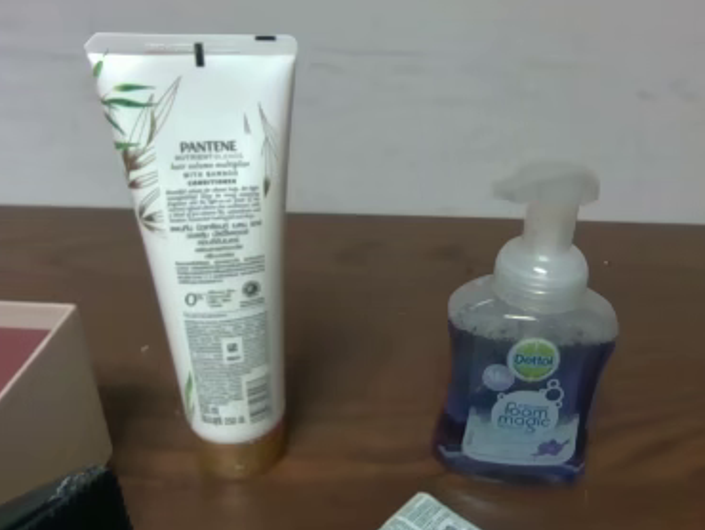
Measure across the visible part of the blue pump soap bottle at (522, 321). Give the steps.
Physical size ≈ 7.6 cm
Endpoints: (451, 314), (616, 331)
Size in pixels = √((616 - 451)² + (331 - 314)²) = 166 px
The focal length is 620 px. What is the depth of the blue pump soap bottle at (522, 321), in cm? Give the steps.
Depth = focal length × physical size / size in pixels = 620 × 7.6 / 166 = 28.4 cm
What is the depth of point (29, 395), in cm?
24.3
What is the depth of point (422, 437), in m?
0.352
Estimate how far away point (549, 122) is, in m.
0.572
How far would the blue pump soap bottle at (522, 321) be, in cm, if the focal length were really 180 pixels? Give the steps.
Depth = focal length × physical size / size in pixels = 180 × 7.6 / 166 = 8.2 cm
